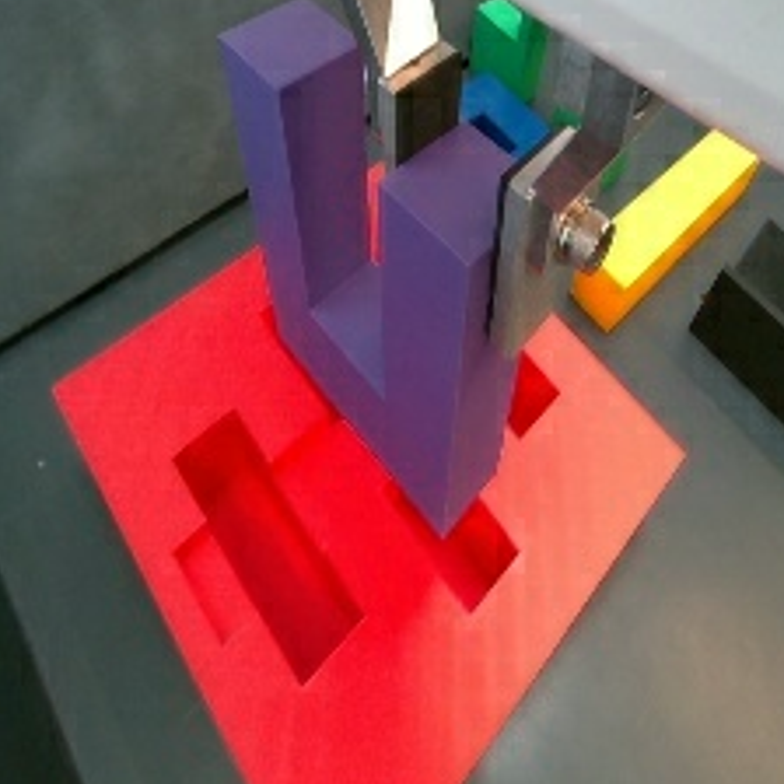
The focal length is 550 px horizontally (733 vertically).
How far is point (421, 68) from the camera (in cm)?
13.1
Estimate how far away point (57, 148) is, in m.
0.339
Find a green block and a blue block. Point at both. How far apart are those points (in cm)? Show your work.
Green block: at (509, 43), depth ≈ 46.6 cm
Blue block: at (488, 106), depth ≈ 44.1 cm
Difference in the image plane ≈ 5.4 cm
Depth difference = 46.6 - 44.1 = 2.5 cm
Total distance = √(difference in the image plane² + depth difference²) = √(5.4² + 2.5²) = 6.0 cm
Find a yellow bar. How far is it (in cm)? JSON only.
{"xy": [684, 201], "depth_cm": 40.2}
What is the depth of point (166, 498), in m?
0.250
